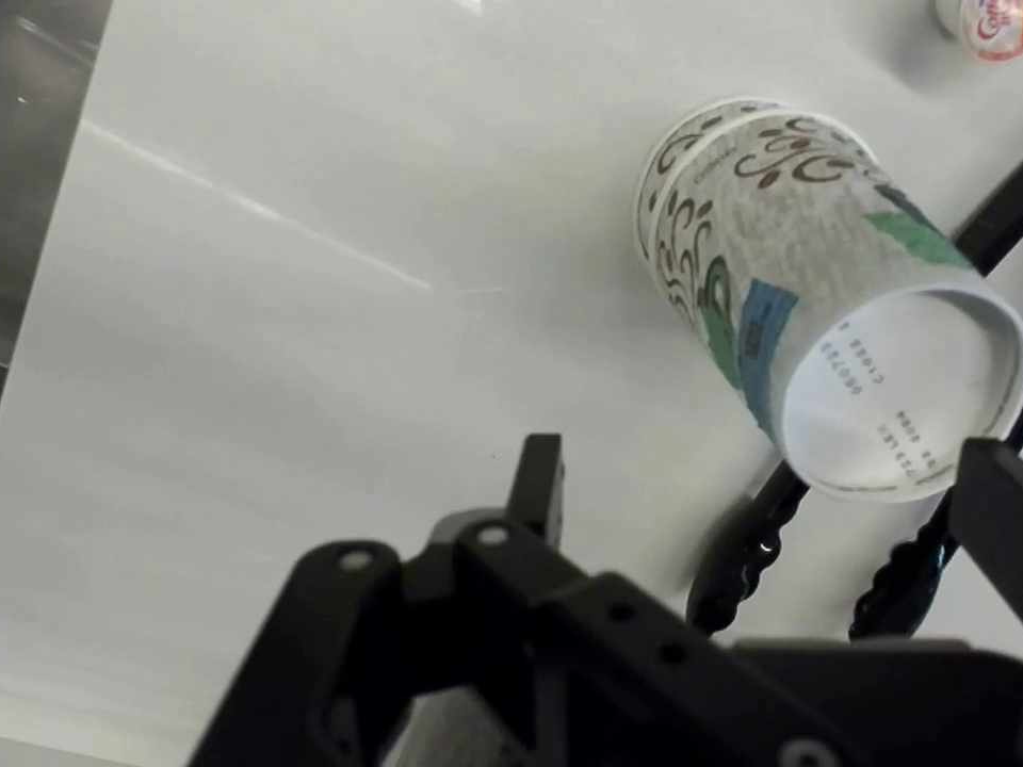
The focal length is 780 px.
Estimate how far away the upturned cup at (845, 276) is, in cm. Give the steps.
Actual span ≈ 6.5 cm
Opposite edges: (729, 381), (919, 210)
Apparent span = √((919 - 729)² + (381 - 210)²) = 256 px
Depth = focal length × actual span / apparent span = 780 × 6.5 / 256 = 19.8 cm
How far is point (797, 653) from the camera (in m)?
0.095
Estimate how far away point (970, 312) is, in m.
0.178
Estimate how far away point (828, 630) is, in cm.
43.2
